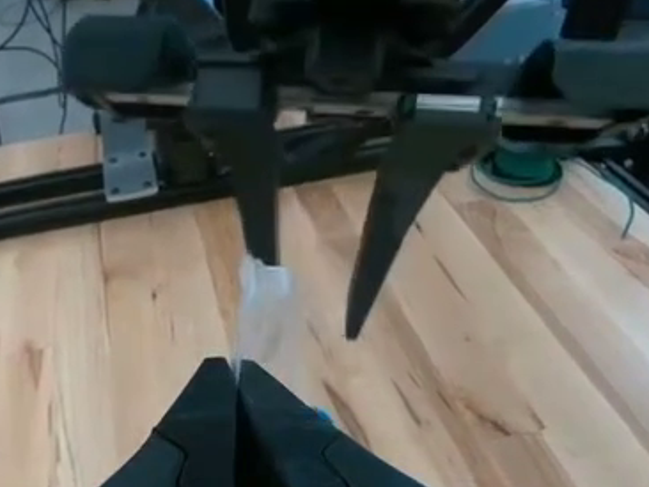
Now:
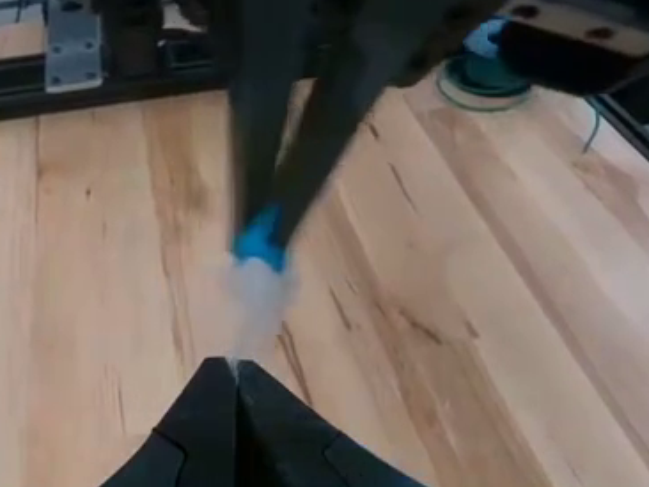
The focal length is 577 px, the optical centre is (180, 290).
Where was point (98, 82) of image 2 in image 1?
[154, 190]
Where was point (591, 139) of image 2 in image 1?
[628, 225]
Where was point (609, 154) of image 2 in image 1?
[647, 240]
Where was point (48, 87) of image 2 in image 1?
[108, 197]
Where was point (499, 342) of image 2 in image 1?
[566, 433]
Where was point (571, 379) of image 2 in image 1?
[644, 469]
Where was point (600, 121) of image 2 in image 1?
[634, 207]
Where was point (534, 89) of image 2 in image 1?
[565, 177]
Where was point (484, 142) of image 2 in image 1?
[526, 233]
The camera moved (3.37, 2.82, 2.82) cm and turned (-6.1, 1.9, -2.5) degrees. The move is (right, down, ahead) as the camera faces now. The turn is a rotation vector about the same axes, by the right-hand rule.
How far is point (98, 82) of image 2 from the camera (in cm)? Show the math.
Match in image 1: (154, 190)
Lens distortion: small
Without the rotation = (154, 190) rotated by (6.1, -1.9, 2.5) degrees = (140, 124)
Disparity in x = 140 - 98 = 42 px
Pixels from centre = 140 - 180 = -40 px
Depth = (focal length · move right - pixels from centre · move ahead) / disparity = (577 · 3.37 - (-40) · 2.82) / 42 = (1944.49 - (-112.8)) / 42 = 2057.29 / 42 = 49.0 cm
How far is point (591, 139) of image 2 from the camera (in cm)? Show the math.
Match in image 1: (628, 225)
Lens distortion: too large to triangulate
Depth ≈ 42.8 cm
